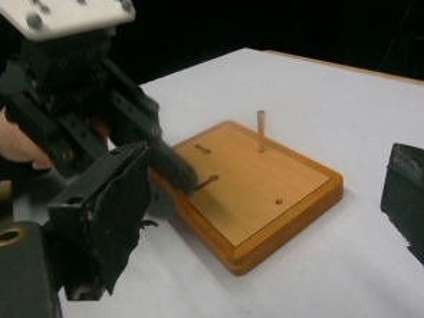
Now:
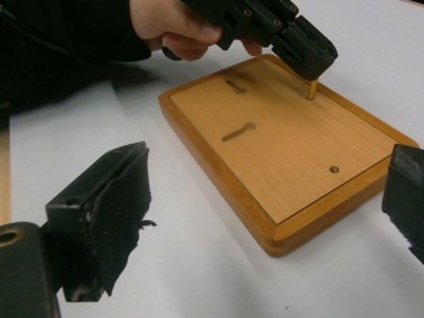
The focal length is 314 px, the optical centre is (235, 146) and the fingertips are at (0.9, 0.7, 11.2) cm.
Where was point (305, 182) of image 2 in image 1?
[257, 213]
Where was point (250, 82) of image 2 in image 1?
[214, 144]
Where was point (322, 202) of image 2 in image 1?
[270, 226]
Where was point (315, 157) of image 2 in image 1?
[264, 194]
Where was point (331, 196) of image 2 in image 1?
[276, 221]
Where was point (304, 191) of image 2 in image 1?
[256, 220]
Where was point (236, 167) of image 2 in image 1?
[203, 209]
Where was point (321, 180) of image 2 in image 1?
[269, 211]
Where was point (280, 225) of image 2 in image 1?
[238, 247]
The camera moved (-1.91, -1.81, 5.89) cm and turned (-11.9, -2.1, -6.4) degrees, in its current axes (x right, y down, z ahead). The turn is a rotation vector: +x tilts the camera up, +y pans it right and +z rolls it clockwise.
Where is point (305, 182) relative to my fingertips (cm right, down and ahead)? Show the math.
In image 1: (257, 213)
Lens distortion: small
Corrected for the turn = (257, 213) rotated by (11.9, 2.1, 6.4) degrees = (264, 150)
Parallax in x = 264 − 305 = -41 px
Pixels from centre = 264 − 235 = 29 px
Depth = (focal length × move right − pixels from centre × move ahead) ÷ parallax = (314 × (-1.91) − 29 × 5.89) ÷ (-41) = (-599.74 − 170.81) ÷ (-41) = -770.55 ÷ (-41) = 18.8 cm
Right of the camera = (x − centre x) × depth ÷ focal length = (305 − 235) × 18.8 ÷ 314 = 4.2 cm
Down from the camera = (y − centre y) × depth ÷ focal length = (182 − 146) × 18.8 ÷ 314 = 2.2 cm
Offset = (right, down, depth) − fingertips = (4.2, 2.2, 18.8) − (0.9, 0.7, 11.2) = (3.3, 1.5, 7.6) cm
Between the fingers? no
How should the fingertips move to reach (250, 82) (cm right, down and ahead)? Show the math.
In image 1: (214, 144)
Lens distortion: small
Corrected for the turn = (214, 144) rotated by (11.9, 2.1, 6.4) degrees = (229, 76)
Parallax in x = 229 − 250 = -21 px
Pixels from centre = 229 − 235 = -6 px
Depth = (focal length × move right − pixels from centre × move ahead) ÷ parallax = (314 × (-1.91) − (-6) × 5.89) ÷ (-21) = (-599.74 − (-35.34)) ÷ (-21) = -564.4 ÷ (-21) = 26.9 cm
Right of the camera = (x − centre x) × depth ÷ focal length = (250 − 235) × 26.9 ÷ 314 = 1.3 cm
Down from the camera = (y − centre y) × depth ÷ focal length = (82 − 146) × 26.9 ÷ 314 = -5.5 cm
Offset = (right, down, depth) − fingertips = (1.3, -5.5, 26.9) − (0.9, 0.7, 11.2) = (0.4, -6.2, 15.7) cm
Between the fingers? no
